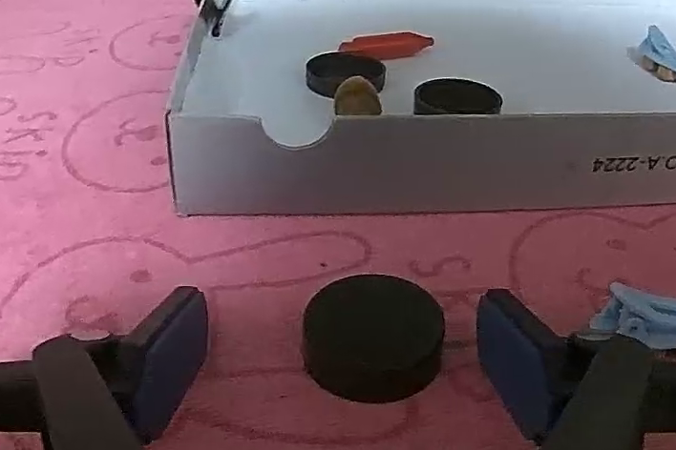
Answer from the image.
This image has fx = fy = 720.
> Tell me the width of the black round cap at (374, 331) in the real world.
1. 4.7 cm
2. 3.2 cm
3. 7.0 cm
2
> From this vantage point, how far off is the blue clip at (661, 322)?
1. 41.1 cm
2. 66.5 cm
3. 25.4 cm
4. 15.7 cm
4
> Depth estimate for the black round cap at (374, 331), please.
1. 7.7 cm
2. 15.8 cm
2
